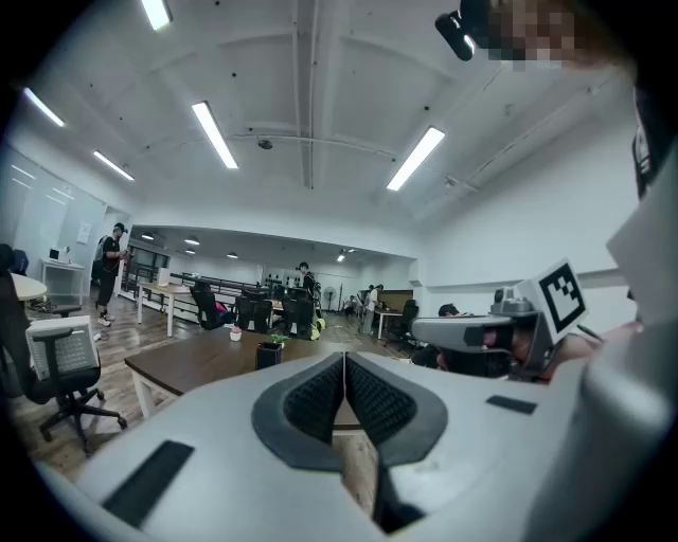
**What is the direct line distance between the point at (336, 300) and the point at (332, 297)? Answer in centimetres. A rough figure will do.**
16

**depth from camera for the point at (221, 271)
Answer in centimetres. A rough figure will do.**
435

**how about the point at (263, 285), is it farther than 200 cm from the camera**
Yes

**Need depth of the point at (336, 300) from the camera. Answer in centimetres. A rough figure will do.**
526

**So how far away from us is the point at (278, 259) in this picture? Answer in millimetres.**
4734

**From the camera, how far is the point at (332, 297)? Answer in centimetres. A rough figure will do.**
524

